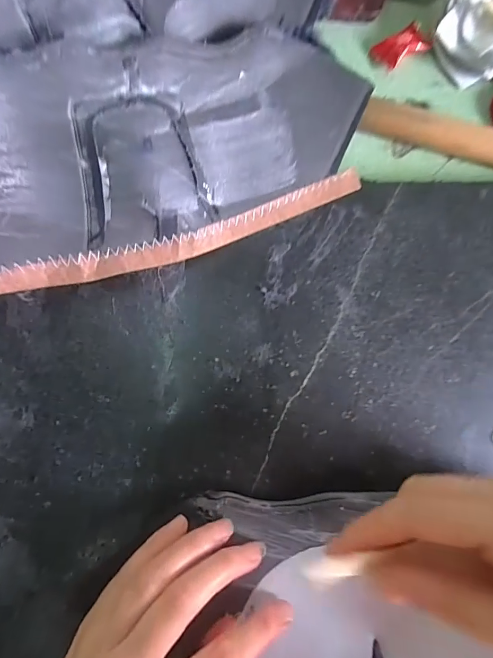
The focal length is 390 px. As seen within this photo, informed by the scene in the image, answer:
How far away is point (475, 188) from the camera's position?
29.2cm

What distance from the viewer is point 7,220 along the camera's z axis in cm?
20.5

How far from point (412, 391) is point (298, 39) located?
23.8 centimetres

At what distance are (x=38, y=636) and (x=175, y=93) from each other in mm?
319

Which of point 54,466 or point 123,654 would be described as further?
point 54,466

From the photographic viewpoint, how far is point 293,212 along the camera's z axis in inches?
10.76

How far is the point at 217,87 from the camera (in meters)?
0.230

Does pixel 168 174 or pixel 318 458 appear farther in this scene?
pixel 318 458

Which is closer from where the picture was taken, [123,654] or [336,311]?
[123,654]

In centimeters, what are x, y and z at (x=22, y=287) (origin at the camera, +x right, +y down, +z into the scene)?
(-12.9, -2.4, 22.5)

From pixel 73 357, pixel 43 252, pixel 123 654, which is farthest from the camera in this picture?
pixel 73 357

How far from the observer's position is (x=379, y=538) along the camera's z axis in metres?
0.166

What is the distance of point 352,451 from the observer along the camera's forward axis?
0.259 meters

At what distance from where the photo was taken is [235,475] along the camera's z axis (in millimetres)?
248

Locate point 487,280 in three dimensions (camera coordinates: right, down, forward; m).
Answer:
(0.175, -0.035, 0.284)

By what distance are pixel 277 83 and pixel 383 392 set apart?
21.2 centimetres

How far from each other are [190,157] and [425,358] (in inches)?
8.04

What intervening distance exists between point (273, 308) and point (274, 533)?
14.0 centimetres

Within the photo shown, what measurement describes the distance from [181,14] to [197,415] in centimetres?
23.7

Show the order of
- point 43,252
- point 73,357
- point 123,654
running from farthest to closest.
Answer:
point 73,357 → point 43,252 → point 123,654

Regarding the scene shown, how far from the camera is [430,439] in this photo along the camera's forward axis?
267mm

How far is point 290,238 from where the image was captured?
10.72 inches

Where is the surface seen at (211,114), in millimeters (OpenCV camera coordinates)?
(-21, -128, 234)
